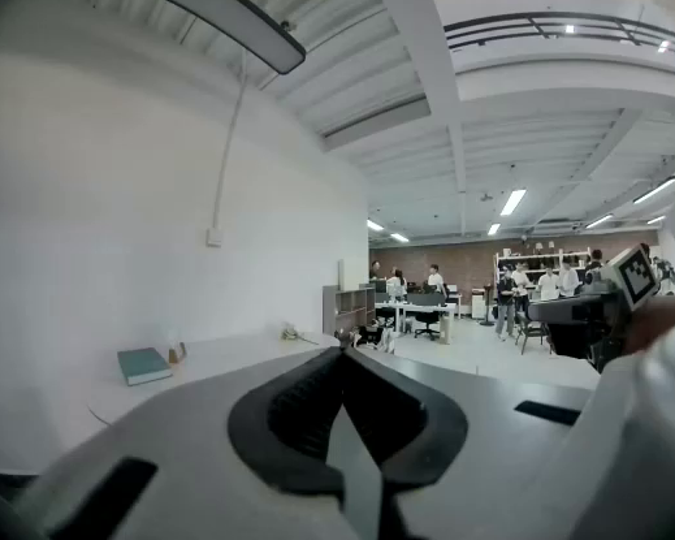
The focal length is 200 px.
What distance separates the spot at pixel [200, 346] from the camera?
0.878 m
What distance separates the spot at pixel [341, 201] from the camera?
2.162 m
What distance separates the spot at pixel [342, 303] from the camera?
2.090 m
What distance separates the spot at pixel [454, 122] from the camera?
1.315 m
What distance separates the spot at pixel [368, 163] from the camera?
2.382 m
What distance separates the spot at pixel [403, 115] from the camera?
1.368 m
